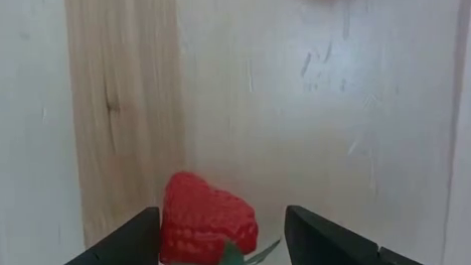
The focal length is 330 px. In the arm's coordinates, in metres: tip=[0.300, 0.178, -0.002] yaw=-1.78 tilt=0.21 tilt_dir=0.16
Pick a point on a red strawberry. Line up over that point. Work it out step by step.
Red strawberry: at (207, 216)
Going straight down, the gripper lands at: (224, 217)
Error right in the image ≈ -0.006 m
Error up in the image ≈ 0.002 m
Image right, in the arm's axes = (cos(yaw), sin(yaw)) = (cos(-1.78), sin(-1.78)) = (-0.208, -0.978)
Image up, in the arm's axes = (-sin(yaw), cos(yaw)) = (0.978, -0.208)
Move = error right * image right + error up * image up = -0.006 * (-0.208, -0.978) + 0.002 * (0.978, -0.208) = (0.003, 0.005) m
New position = tip + move = (0.300, 0.178) + (0.003, 0.005) = (0.303, 0.183) m
Length of the move = sqrt(0.003^2 + 0.005^2) = 0.006 m
Lined up to begin with (within 0.02 m)? 0.006 < 0.02, so yes
